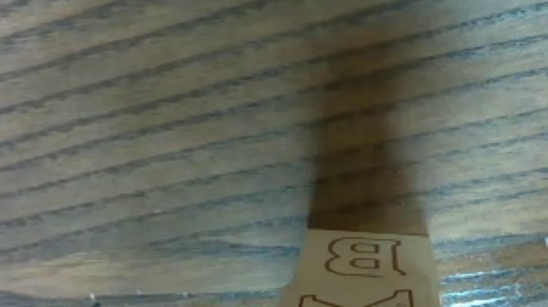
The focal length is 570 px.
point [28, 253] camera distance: 156 millimetres
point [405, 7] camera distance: 123 millimetres
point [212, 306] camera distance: 151 millimetres
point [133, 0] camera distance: 134 millimetres
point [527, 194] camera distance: 129 millimetres
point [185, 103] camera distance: 138 millimetres
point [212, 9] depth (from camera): 131 millimetres
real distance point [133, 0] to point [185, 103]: 26 millimetres
